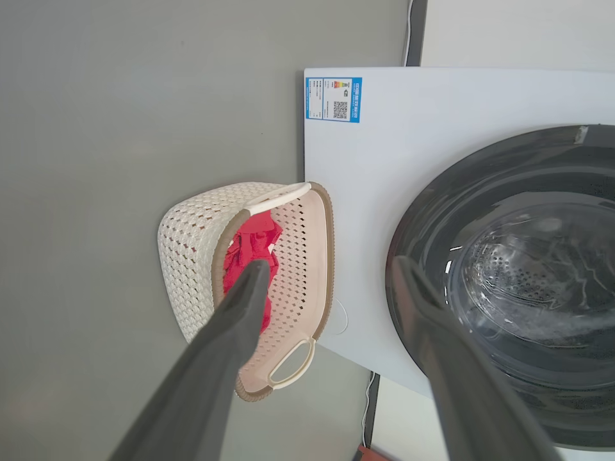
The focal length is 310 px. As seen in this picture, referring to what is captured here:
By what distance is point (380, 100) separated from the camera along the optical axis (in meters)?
0.477

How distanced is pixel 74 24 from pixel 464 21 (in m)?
0.847

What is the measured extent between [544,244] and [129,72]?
0.560 meters

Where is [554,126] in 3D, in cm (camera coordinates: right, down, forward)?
(30.1, -12.8, 35.7)

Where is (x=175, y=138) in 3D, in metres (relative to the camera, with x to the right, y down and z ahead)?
(-0.163, -0.113, 0.410)

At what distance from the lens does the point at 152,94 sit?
37.8 centimetres

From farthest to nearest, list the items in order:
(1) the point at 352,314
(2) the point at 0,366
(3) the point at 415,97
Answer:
(1) the point at 352,314 → (3) the point at 415,97 → (2) the point at 0,366

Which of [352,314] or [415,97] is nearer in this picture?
[415,97]

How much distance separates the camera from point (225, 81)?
1.477ft

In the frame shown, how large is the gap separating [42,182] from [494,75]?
516 mm

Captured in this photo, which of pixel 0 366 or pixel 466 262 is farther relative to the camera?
pixel 466 262

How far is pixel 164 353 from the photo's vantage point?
1.551 feet

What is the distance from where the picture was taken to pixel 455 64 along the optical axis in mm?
820

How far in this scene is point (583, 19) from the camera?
62.6 centimetres

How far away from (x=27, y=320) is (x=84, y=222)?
11.4 cm

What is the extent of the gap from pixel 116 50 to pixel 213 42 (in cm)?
12.5

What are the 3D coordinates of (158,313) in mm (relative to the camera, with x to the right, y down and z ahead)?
(-206, 116, 450)

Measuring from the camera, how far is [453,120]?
0.424m

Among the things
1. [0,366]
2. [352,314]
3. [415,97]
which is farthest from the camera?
[352,314]

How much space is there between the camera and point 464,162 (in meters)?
0.404

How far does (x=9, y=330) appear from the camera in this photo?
0.322 meters

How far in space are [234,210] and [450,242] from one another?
31.4cm
